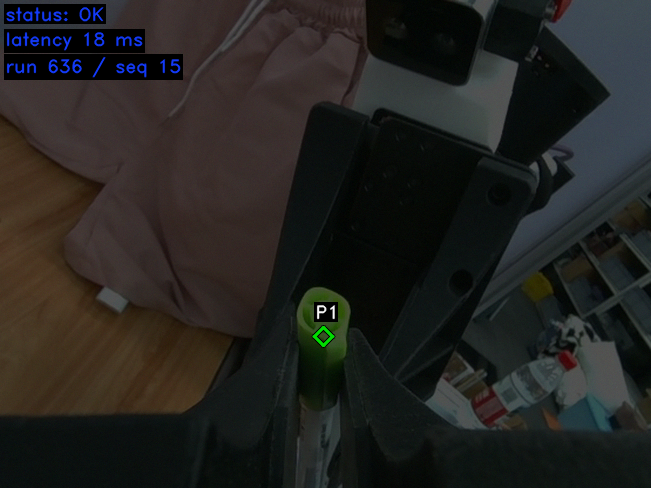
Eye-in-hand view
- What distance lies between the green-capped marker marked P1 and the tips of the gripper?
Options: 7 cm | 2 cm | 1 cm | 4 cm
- 4 cm
